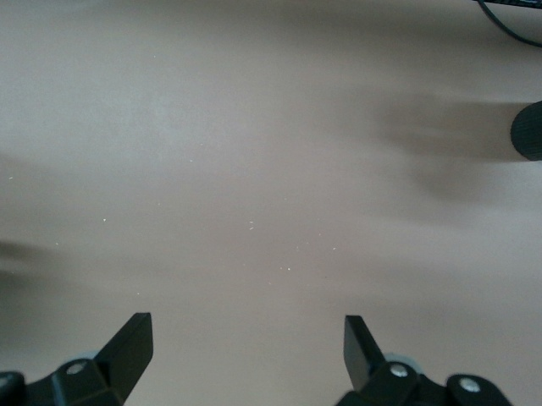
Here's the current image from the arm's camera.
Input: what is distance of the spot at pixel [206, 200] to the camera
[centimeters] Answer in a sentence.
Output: From the viewpoint of this photo, the spot at pixel [206, 200] is 57.6 centimeters away.
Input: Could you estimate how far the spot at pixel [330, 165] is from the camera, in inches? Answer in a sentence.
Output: The camera is separated from the spot at pixel [330, 165] by 22.1 inches.
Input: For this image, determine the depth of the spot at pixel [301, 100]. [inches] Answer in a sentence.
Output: The spot at pixel [301, 100] has a depth from the camera of 21.8 inches.
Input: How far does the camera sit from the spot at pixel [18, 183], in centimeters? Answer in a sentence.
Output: The z-distance from the camera to the spot at pixel [18, 183] is 59.2 centimeters.
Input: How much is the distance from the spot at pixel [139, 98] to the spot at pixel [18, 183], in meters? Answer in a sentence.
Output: distance from the spot at pixel [139, 98] to the spot at pixel [18, 183] is roughly 0.275 meters
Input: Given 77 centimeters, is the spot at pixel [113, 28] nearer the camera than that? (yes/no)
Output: Yes.
